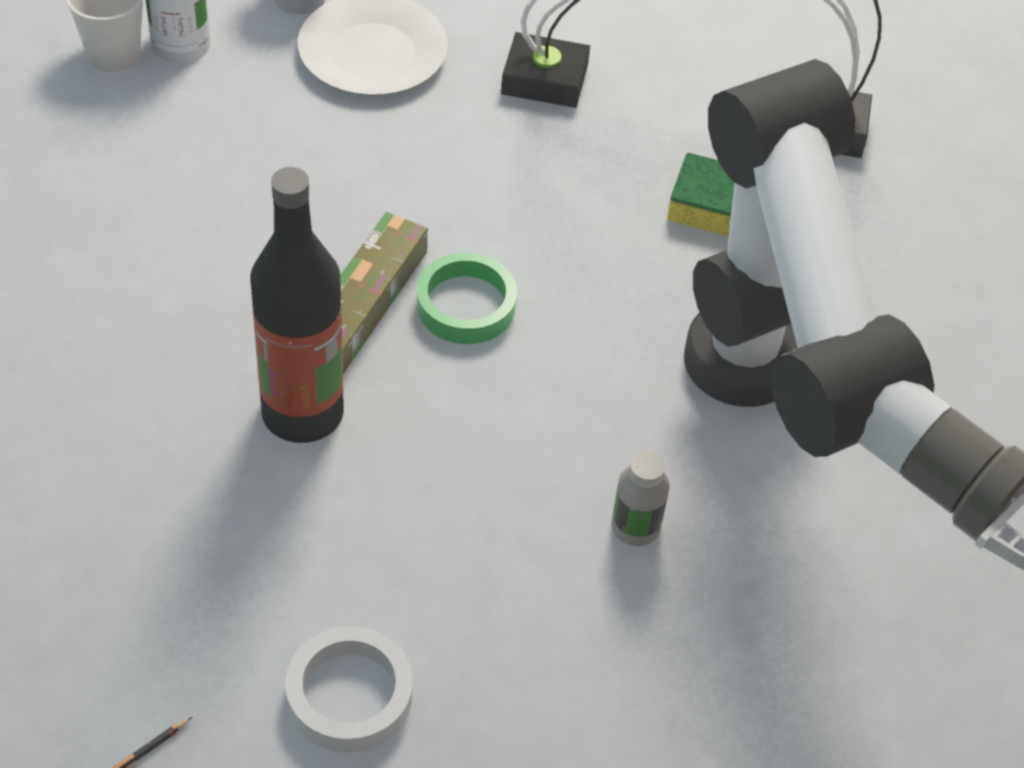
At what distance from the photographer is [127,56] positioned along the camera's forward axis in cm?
194.8

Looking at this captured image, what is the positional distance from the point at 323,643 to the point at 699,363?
17.68 inches

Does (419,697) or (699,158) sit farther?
(699,158)

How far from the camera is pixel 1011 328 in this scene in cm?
180.7

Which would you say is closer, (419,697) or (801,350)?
(801,350)

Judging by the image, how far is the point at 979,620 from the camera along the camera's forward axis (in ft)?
5.24

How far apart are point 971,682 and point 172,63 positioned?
3.430 feet

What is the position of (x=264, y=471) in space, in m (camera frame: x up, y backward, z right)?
(-0.078, -1.652, -0.222)

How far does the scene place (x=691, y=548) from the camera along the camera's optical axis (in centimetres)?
162.6

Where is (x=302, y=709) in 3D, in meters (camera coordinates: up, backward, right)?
(-0.262, -1.481, -0.168)

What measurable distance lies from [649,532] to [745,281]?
9.31 inches

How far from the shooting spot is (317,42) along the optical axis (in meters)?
1.99

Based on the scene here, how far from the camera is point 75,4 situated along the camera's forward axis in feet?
6.33

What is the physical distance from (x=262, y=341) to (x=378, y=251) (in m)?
0.23

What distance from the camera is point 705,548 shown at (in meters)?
1.63

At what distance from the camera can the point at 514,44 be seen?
77.80 inches

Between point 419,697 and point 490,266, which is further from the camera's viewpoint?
point 490,266
